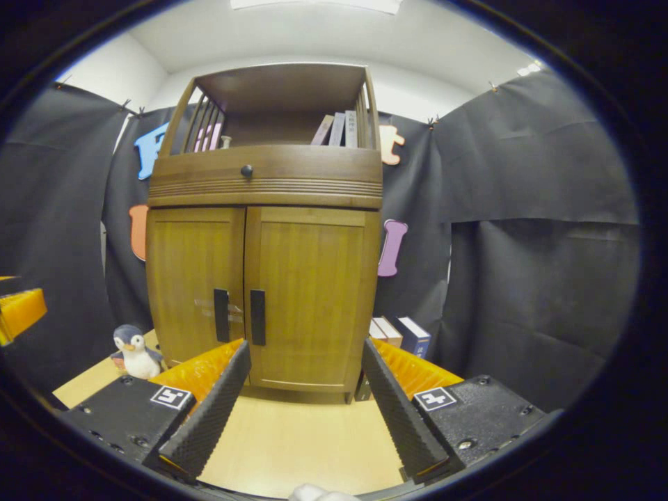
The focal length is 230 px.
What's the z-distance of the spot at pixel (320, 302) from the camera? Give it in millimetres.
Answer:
454 millimetres.
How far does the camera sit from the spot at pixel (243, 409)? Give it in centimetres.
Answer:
42.8 centimetres.
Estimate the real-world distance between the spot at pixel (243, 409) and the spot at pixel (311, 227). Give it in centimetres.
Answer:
58.6 centimetres.
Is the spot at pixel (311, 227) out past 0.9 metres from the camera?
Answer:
No.
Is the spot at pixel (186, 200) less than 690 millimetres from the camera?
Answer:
Yes.
